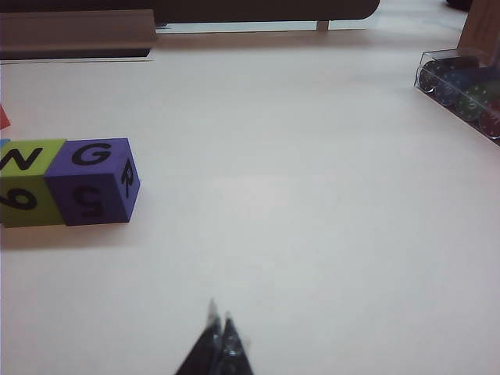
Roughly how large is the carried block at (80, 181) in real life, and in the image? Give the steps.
Physical size ≈ 7.1 cm
Edges: (47, 184), (138, 178)
Apparent size = √((138 − 47)² + (184 − 178)²) = 91 px
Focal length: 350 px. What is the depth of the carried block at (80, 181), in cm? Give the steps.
Distance = focal length × physical size ÷ apparent size = 350 × 7.1 ÷ 91 = 27.3 cm
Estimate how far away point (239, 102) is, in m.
0.47
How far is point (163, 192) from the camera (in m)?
0.32
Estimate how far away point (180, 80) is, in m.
0.53
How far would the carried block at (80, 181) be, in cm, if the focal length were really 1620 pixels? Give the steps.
Distance = focal length × physical size ÷ apparent size = 1620 × 7.1 ÷ 91 = 126.4 cm
